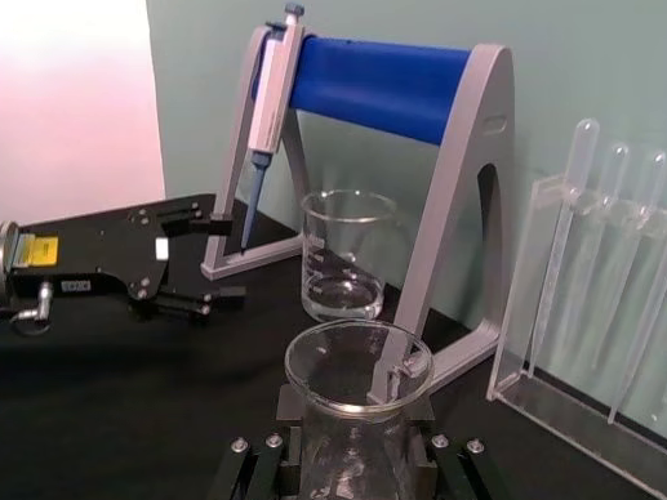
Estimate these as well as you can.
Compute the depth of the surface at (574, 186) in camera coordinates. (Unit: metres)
0.347 m
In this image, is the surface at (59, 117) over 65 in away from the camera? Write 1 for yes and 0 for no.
0
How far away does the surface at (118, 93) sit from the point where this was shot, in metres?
0.966 m
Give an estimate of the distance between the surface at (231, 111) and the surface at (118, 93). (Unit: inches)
12.5 in
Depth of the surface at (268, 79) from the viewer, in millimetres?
472 mm
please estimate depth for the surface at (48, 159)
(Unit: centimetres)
94.5 cm
